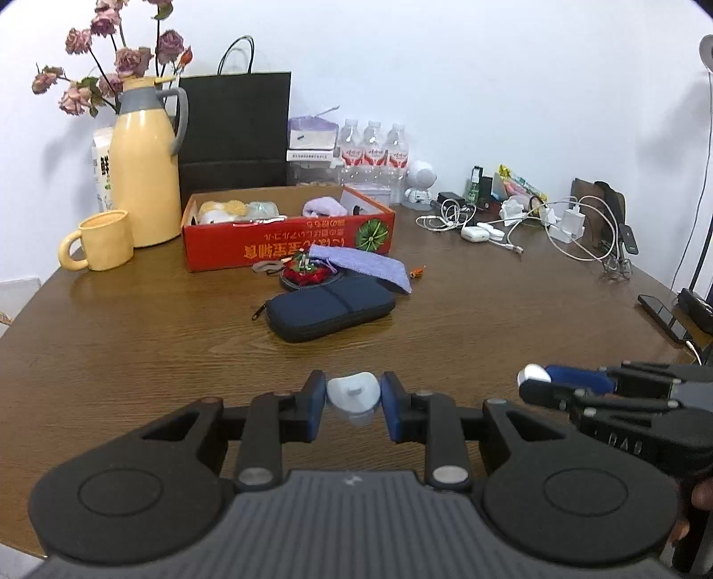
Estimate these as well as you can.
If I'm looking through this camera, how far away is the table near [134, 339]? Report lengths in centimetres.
30.0
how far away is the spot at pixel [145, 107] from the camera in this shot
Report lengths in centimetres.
41.4
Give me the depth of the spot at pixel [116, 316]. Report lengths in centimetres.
32.9
